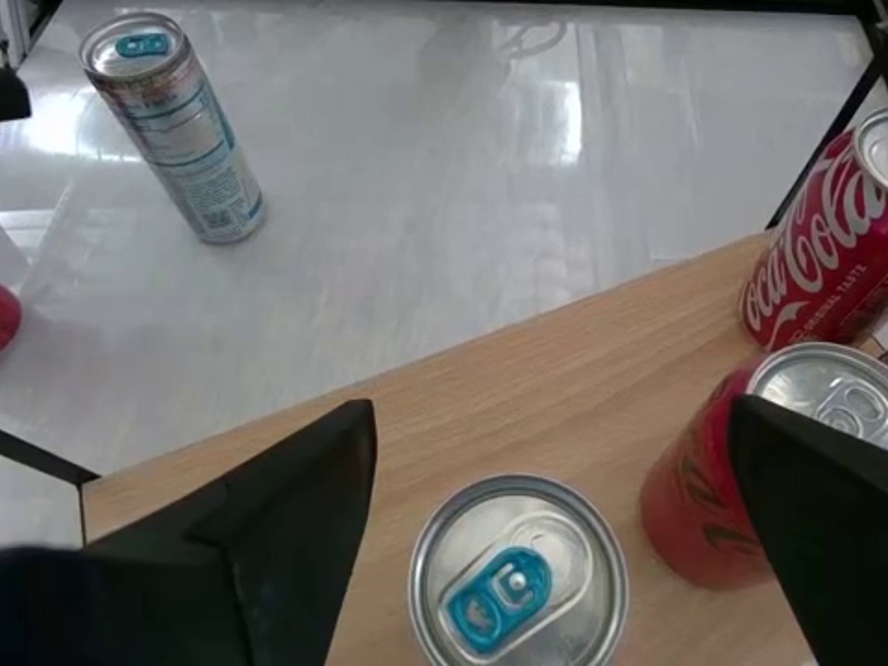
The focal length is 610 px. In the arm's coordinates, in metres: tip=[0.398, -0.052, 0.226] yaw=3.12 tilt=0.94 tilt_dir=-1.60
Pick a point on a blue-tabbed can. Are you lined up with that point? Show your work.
Blue-tabbed can: at (517, 574)
Spot straight below the gripper: (536, 509)
Error right in the image ~ -0.005 m
Error up in the image ~ -0.014 m
Image right, in the arm's axes = (cos(yaw), sin(yaw)) = (cos(3.12), sin(3.12)) = (-1.000, 0.022)
Image up, in the arm's axes = (-sin(yaw), cos(yaw)) = (-0.022, -1.000)
Move = error right * image right + error up * image up = -0.005 * (-1.000, 0.022) + (-0.014) * (-0.022, -1.000) = (0.005, 0.014) m
New position = tip + move = (0.398, -0.052) + (0.005, 0.014) = (0.403, -0.038) m
Length of the move = sqrt(0.005**2 + 0.014**2) = 0.015 m
Lined up (within 0.02 m)? 0.015 < 0.02, so yes
